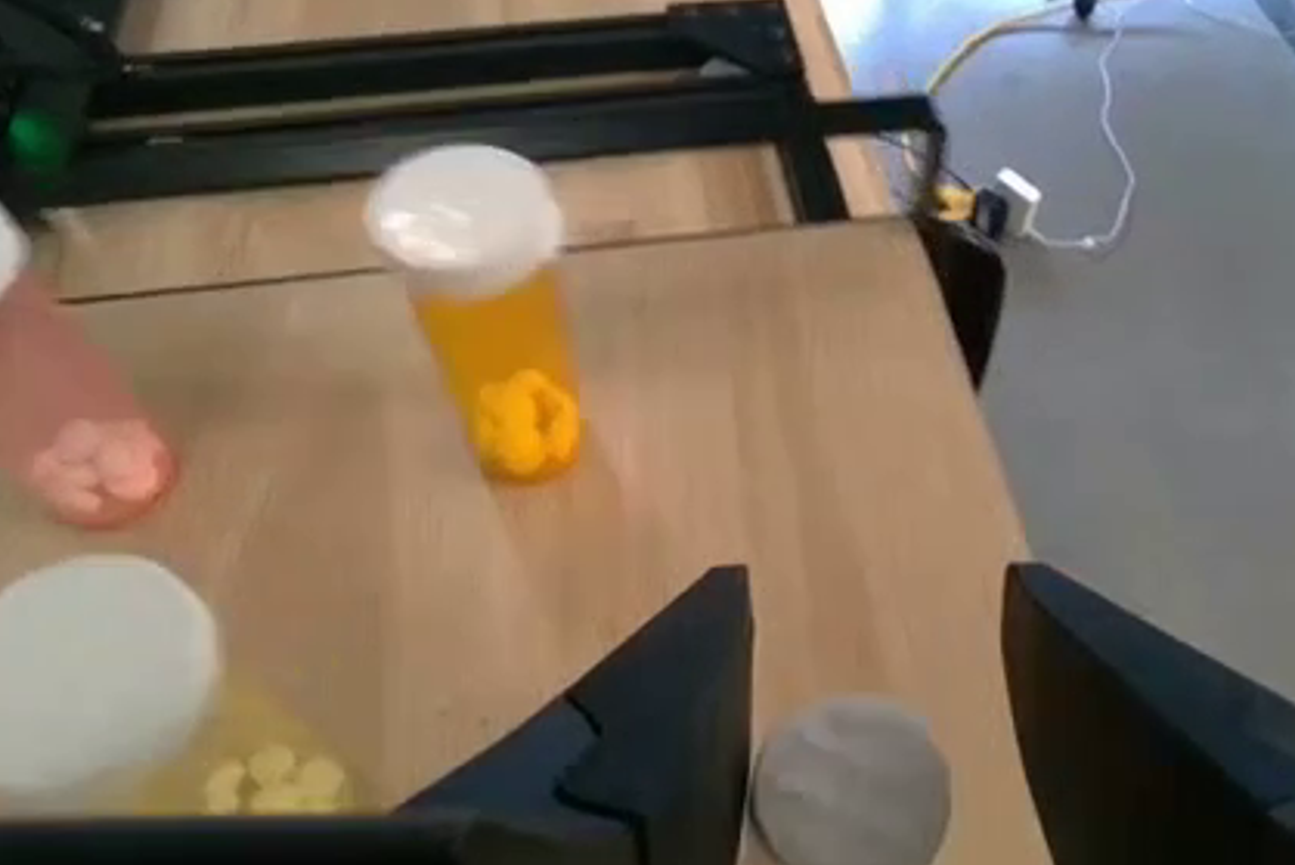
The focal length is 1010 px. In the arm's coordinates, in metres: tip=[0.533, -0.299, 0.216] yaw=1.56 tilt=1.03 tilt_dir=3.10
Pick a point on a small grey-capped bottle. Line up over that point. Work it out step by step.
Small grey-capped bottle: pixel (850, 801)
Spot straight below the gripper: (840, 802)
Gap right in the image ≈ -0.006 m
Gap up in the image ≈ -0.022 m
Image right, in the arm's axes = (cos(yaw), sin(yaw)) = (cos(1.56), sin(1.56)) = (0.011, 1.000)
Image up, in the arm's axes = (-sin(yaw), cos(yaw)) = (-1.000, 0.011)
Move = gap right × image right + gap up × image up = -0.006 × (0.011, 1.000) + (-0.022) × (-1.000, 0.011) = (0.022, -0.006) m
Goal = tip + move = (0.533, -0.299) + (0.022, -0.006) = (0.555, -0.305) m
Distance to move = √(0.022² + (-0.006)²) = 0.023 m
Lined up to begin with (within 0.02 m)? 0.023 ≥ 0.02, so no
